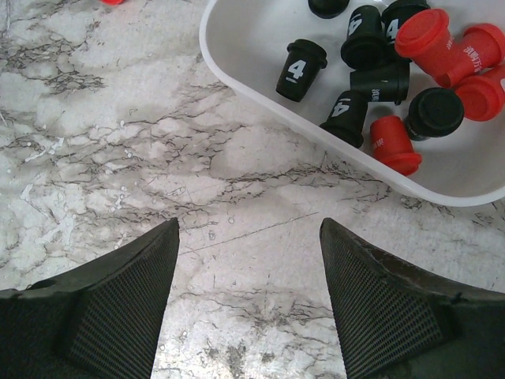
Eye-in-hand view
Please determine whether the black coffee capsule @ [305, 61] is within 10 inches of the gripper's fingertips in straight-line distance.
A. Yes B. No
A.
From the white basket @ [246, 35] to the black coffee capsule @ [305, 61]: what is the 3D move in camera-relative left/right, up/down and forward/back?
A. 1.9 inches left, 1.5 inches up, 1.3 inches back B. 1.9 inches left, 1.5 inches down, 1.3 inches back C. 1.9 inches right, 1.5 inches up, 1.3 inches back D. 1.9 inches right, 1.5 inches down, 1.3 inches back
D.
